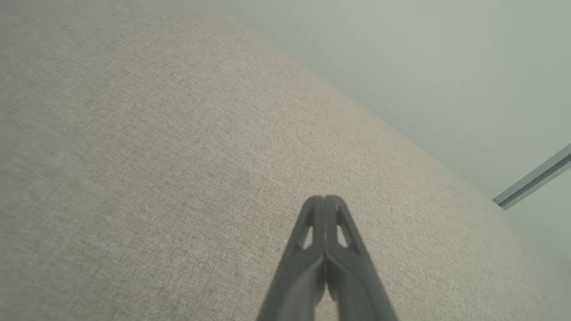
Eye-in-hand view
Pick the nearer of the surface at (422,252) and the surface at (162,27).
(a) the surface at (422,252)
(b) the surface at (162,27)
a
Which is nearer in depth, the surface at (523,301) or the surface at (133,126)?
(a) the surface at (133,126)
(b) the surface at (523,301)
a
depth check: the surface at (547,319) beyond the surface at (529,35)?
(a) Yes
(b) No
b
